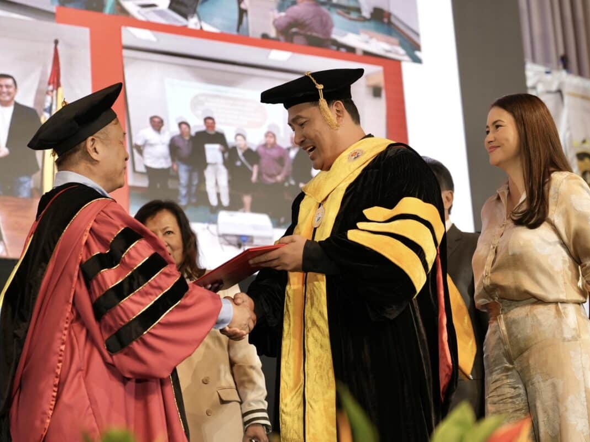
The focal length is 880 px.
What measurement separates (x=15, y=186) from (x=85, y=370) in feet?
5.24

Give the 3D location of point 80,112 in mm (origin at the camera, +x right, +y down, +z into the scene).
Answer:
(-703, -354, 2872)

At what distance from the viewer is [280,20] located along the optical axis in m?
4.91

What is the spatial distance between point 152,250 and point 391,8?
120 inches

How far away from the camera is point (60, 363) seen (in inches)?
101

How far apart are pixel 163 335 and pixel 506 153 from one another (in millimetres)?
1500

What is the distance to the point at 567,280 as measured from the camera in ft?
10.1

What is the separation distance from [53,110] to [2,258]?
2.44ft

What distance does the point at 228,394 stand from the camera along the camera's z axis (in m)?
3.54

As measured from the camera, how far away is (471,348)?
3320 millimetres

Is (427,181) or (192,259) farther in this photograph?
(192,259)

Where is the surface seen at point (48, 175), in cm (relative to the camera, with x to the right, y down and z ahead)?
(-113, -21, 403)

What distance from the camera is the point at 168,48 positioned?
4.53 m

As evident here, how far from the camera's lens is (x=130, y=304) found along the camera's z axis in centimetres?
262

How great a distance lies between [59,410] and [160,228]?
4.46ft

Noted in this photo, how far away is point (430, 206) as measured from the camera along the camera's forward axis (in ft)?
9.03

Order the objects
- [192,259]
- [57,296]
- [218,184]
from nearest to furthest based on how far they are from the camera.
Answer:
[57,296] < [192,259] < [218,184]

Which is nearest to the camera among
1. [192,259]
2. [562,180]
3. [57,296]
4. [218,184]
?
[57,296]

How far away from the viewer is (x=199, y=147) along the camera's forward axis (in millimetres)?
4489

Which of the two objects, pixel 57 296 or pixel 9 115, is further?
pixel 9 115

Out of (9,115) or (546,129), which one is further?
(9,115)

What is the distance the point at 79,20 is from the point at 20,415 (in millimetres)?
2340

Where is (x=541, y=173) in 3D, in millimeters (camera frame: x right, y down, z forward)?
(903, -173, 3208)
